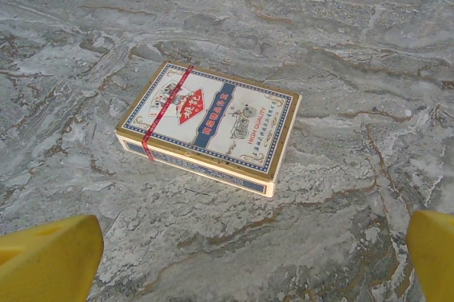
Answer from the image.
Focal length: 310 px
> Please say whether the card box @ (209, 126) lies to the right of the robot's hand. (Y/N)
N
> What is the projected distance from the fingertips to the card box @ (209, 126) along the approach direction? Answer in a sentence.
Ignoring sideways offset, the card box @ (209, 126) is ahead of the fingertips along the approach axis by 7.8 centimeters.
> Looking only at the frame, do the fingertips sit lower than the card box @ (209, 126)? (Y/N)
Y.
